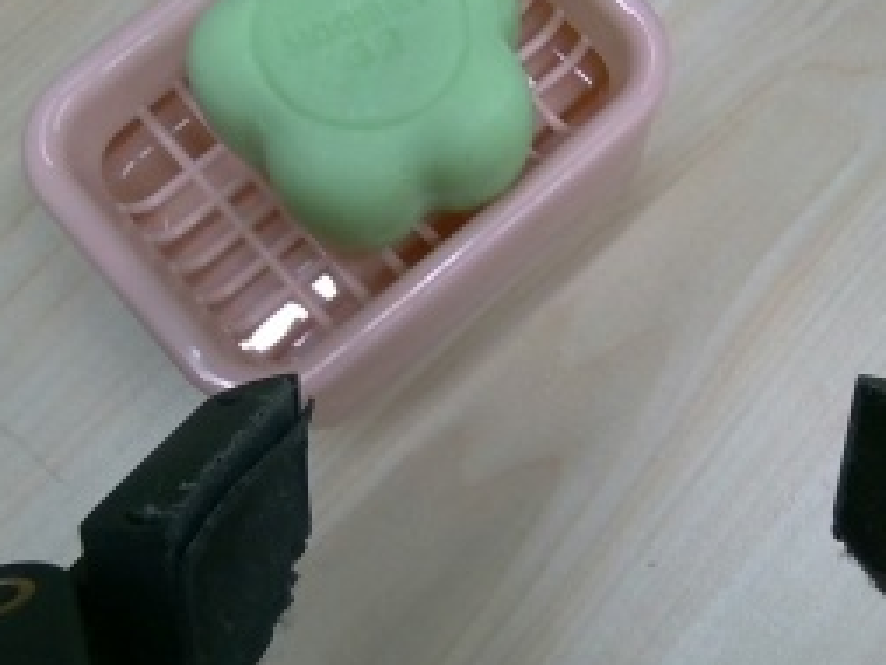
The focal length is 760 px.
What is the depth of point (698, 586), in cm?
17.5
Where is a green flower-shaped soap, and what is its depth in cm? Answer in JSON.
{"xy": [365, 82], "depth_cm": 13.3}
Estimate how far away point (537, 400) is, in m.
0.179
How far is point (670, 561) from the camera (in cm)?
17.5
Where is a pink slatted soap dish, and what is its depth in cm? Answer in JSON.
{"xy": [99, 120], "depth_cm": 15.6}
